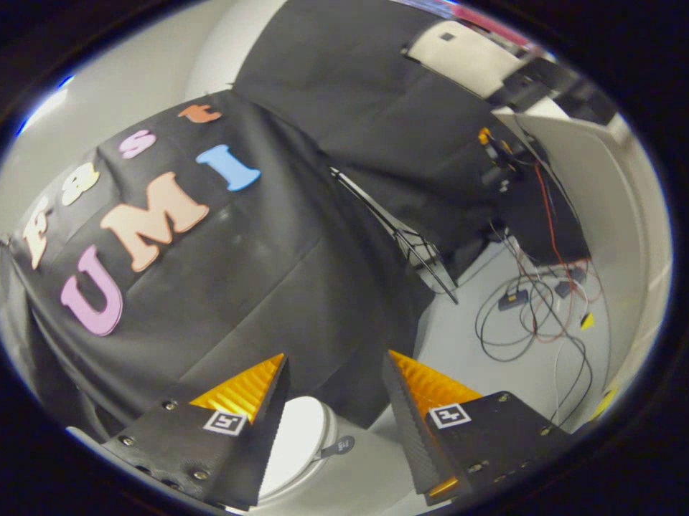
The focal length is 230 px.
### Can the camera see the pale floor right now? True or false?
True

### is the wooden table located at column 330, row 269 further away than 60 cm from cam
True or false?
No wooden table in view, so I can't say.

### The spot at column 329, row 207 closer than 300 cm to the lens? True or false?
True

